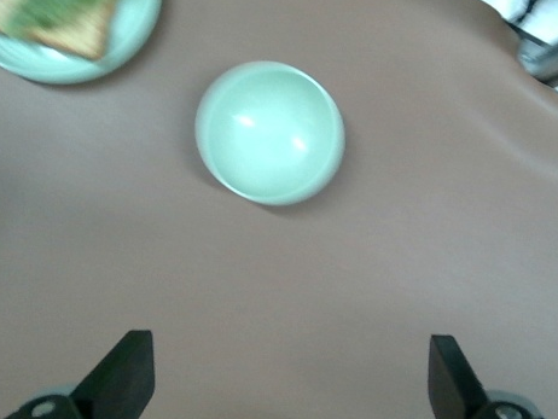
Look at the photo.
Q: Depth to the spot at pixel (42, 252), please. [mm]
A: 495 mm.
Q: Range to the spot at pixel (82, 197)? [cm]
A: 49.7 cm.
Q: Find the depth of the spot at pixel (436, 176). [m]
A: 0.511 m.
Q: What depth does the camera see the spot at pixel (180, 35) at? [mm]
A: 500 mm.
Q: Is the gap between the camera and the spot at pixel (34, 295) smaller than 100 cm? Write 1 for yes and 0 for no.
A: 1
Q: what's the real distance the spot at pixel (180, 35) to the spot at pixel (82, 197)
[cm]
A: 19.7 cm.
